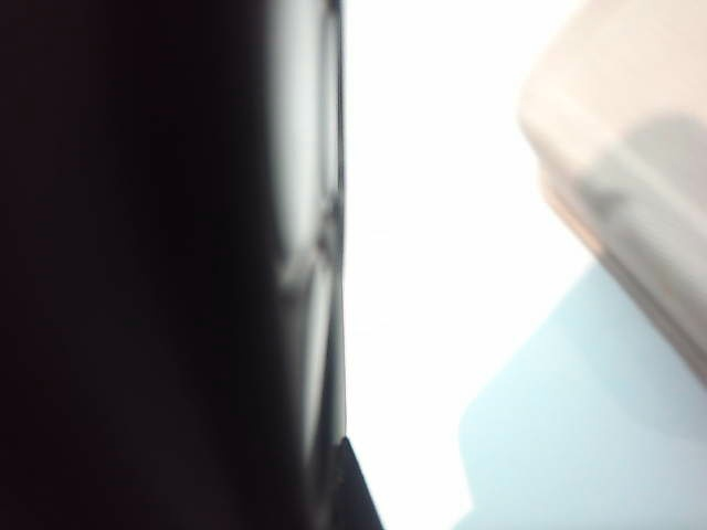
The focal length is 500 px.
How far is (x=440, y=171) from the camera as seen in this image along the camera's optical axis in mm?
283

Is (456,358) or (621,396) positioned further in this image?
(456,358)

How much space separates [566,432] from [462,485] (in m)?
0.053

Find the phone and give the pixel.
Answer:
[167,264]

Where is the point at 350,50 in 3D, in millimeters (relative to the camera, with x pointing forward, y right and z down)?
(420, -8, -178)

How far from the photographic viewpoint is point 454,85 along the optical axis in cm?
29.8

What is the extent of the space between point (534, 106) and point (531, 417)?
0.117 metres

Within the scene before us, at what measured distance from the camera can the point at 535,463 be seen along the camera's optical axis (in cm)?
18.9

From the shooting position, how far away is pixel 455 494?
21.2cm

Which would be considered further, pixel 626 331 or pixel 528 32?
pixel 528 32

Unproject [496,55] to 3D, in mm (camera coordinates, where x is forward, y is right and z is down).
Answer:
(277, 75, -114)

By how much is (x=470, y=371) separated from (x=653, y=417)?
77 mm

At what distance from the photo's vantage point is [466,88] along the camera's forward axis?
0.288 meters

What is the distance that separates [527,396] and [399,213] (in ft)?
0.452

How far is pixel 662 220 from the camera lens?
0.430 feet

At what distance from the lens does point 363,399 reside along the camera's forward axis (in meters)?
0.274

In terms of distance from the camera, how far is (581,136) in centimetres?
15.8

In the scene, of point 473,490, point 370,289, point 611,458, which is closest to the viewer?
point 611,458

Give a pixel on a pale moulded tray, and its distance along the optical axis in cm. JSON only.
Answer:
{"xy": [630, 187], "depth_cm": 14.1}
